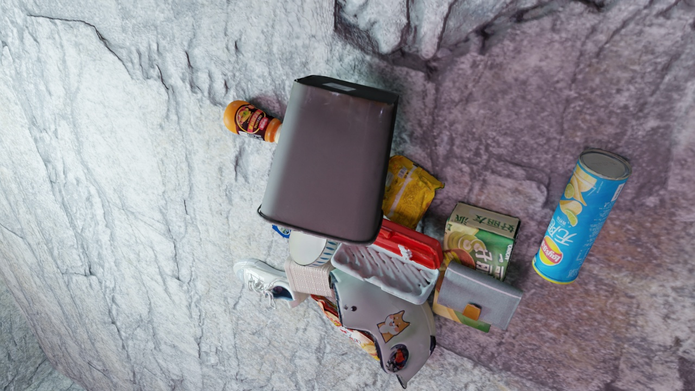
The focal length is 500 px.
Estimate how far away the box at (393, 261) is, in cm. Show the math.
Endpoints: (338, 246), (433, 287)
True size ≈ 18.5 cm
Apparent size = √((433 − 338)² + (287 − 246)²) = 103 px
Depth = focal length × true size / apparent size = 500 × 18.5 / 103 = 89.8 cm
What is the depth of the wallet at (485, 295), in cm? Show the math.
Endpoints: (441, 280), (515, 310)
True size ≈ 13.8 cm
Apparent size = √((515 − 441)² + (310 − 280)²) = 80 px
Depth = focal length × true size / apparent size = 500 × 13.8 / 80 = 86.2 cm
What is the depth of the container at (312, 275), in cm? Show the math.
Endpoints: (285, 261), (333, 268)
True size ≈ 11.0 cm
Apparent size = √((333 − 285)² + (268 − 261)²) = 49 px
Depth = focal length × true size / apparent size = 500 × 11.0 / 49 = 112.2 cm
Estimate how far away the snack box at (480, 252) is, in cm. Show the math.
Endpoints: (487, 210), (454, 321)
True size ≈ 21.0 cm
Apparent size = √((487 − 454)² + (321 − 210)²) = 116 px
Depth = focal length × true size / apparent size = 500 × 21.0 / 116 = 90.5 cm
